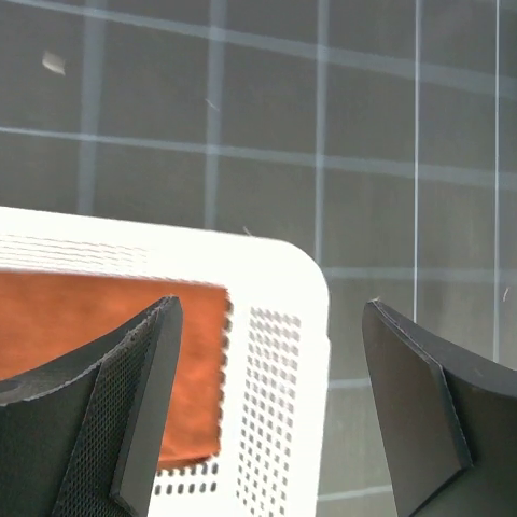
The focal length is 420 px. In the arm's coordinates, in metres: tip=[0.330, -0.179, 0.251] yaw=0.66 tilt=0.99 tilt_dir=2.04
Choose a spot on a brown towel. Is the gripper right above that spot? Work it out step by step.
Brown towel: pixel (3, 323)
Where the gripper would land: (202, 303)
Gap right in the image ≈ -0.145 m
Gap up in the image ≈ -0.014 m
Image right, in the arm's axes = (cos(yaw), sin(yaw)) = (cos(0.66), sin(0.66)) = (0.790, 0.613)
Image up, in the arm's axes = (-sin(yaw), cos(yaw)) = (-0.613, 0.790)
Move = gap right · image right + gap up · image up = -0.145 · (0.790, 0.613) + (-0.014) · (-0.613, 0.790) = (-0.106, -0.100) m
Target = tip + move = (0.330, -0.179) + (-0.106, -0.100) = (0.224, -0.279) m
Distance to move = √((-0.106)² + (-0.100)²) = 0.146 m
Lined up (within 0.02 m)? 0.146 ≥ 0.02, so no
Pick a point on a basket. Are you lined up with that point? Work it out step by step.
Basket: pixel (262, 474)
Where the gripper would land: (202, 303)
Gap right in the image ≈ 0.045 m
Gap up in the image ≈ -0.131 m
Image right, in the arm's axes = (cos(yaw), sin(yaw)) = (cos(0.66), sin(0.66)) = (0.790, 0.613)
Image up, in the arm's axes = (-sin(yaw), cos(yaw)) = (-0.613, 0.790)
Move = gap right · image right + gap up · image up = 0.045 · (0.790, 0.613) + (-0.131) · (-0.613, 0.790) = (0.116, -0.076) m
Target = tip + move = (0.330, -0.179) + (0.116, -0.076) = (0.446, -0.255) m
Distance to move = √(0.116² + (-0.076)²) = 0.139 m
Lined up (within 0.02 m)? 0.139 ≥ 0.02, so no
